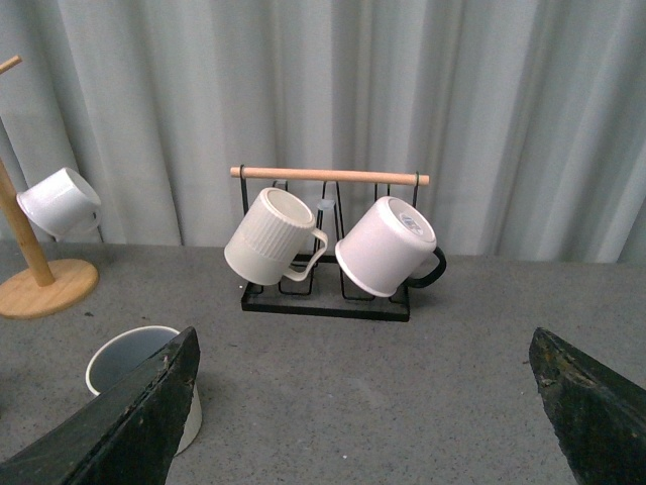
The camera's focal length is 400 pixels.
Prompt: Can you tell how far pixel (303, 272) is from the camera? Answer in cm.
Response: 52.4 cm

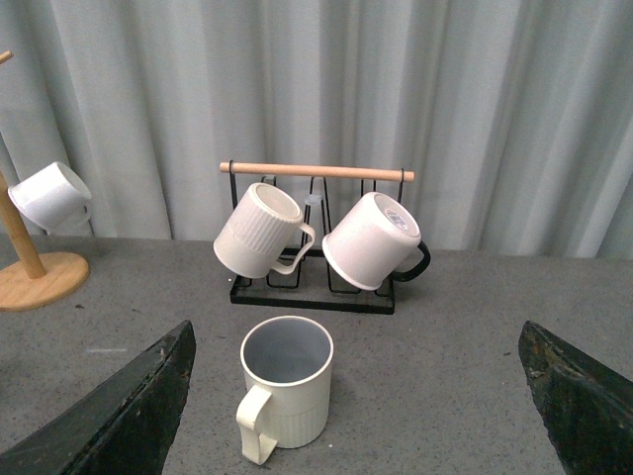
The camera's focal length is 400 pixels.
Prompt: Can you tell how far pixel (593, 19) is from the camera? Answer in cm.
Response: 49.9 cm

